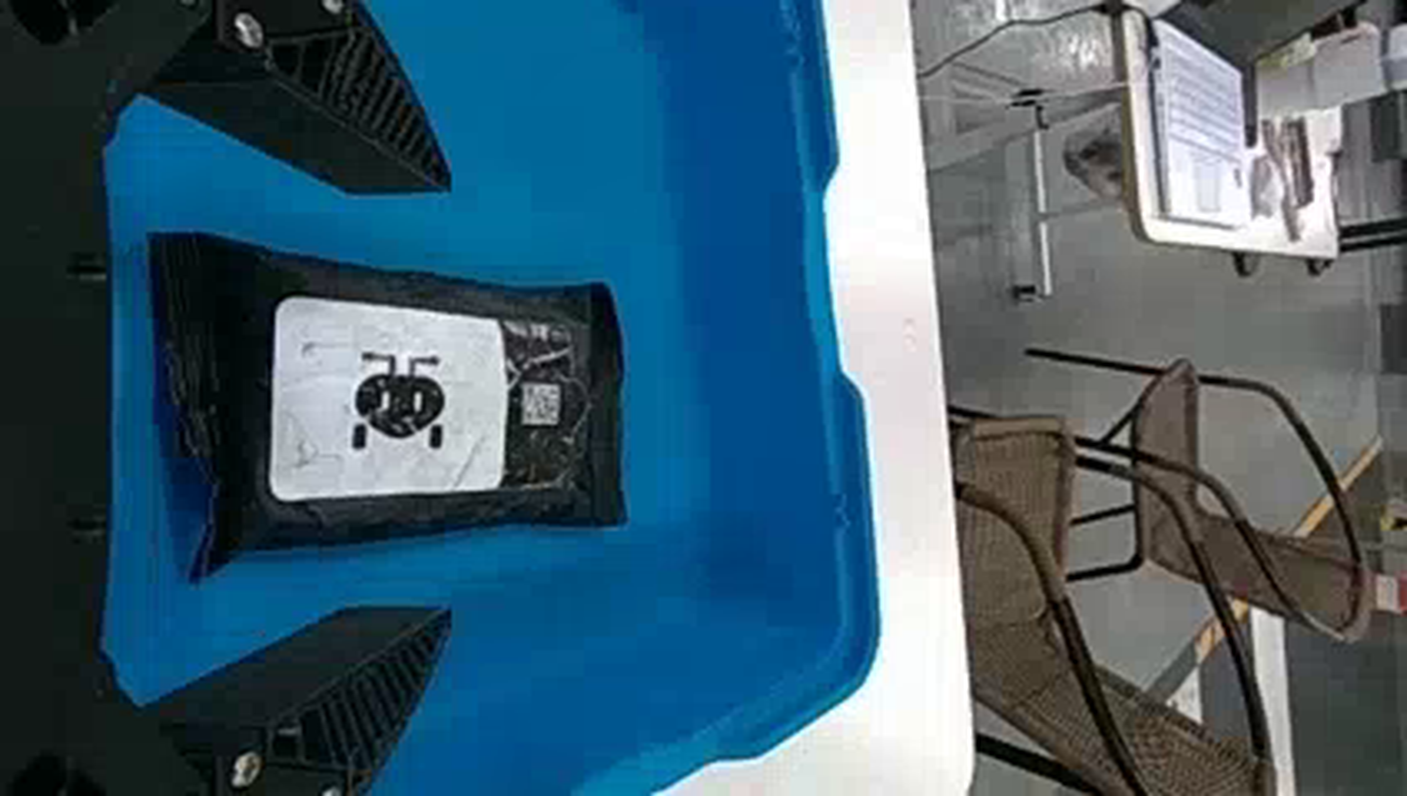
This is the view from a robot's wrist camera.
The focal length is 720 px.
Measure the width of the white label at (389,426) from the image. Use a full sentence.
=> The width of the white label at (389,426) is 6.5 cm.
